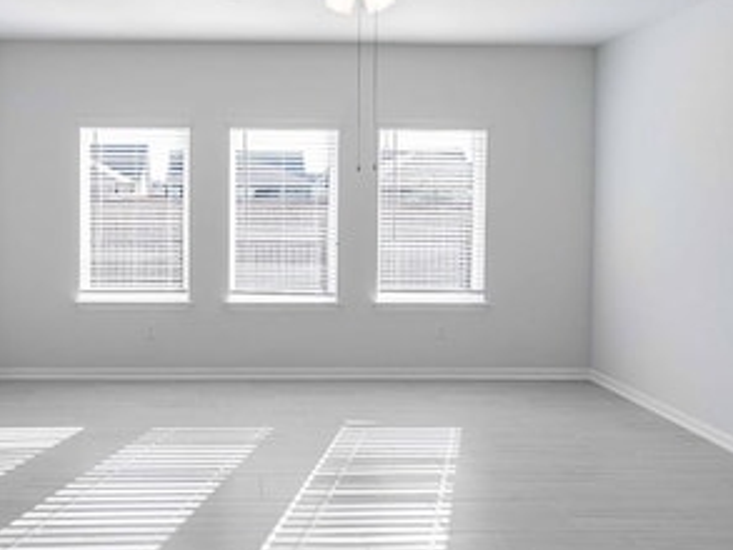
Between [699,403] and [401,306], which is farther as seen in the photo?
[401,306]

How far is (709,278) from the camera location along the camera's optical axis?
5335 mm

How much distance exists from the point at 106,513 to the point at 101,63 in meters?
3.66

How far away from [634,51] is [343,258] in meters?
2.50

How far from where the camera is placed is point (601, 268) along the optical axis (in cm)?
667

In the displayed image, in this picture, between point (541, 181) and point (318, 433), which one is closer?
point (318, 433)

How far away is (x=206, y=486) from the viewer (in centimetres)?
400

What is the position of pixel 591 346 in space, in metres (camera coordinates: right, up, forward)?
(1.69, -0.53, 6.83)

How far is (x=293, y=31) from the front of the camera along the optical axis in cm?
577

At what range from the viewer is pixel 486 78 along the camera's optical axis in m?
6.54

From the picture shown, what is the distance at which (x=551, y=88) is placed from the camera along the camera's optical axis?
663 centimetres

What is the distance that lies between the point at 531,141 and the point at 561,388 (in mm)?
1870

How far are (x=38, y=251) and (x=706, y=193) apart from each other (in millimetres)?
4515

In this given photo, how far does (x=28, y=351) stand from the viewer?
19.9 feet

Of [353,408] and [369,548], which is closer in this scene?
[369,548]

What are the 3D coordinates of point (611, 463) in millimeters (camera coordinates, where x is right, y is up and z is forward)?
(1250, -979, 4711)

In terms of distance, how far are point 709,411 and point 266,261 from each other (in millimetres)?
3099

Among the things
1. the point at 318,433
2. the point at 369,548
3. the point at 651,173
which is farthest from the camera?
the point at 651,173

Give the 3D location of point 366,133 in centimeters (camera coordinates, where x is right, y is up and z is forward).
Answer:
(-2, 109, 644)

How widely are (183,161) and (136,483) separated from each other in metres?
2.94

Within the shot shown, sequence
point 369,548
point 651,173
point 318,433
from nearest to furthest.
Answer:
point 369,548, point 318,433, point 651,173

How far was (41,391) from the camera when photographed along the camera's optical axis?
5.74 metres

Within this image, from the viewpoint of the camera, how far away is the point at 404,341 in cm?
659
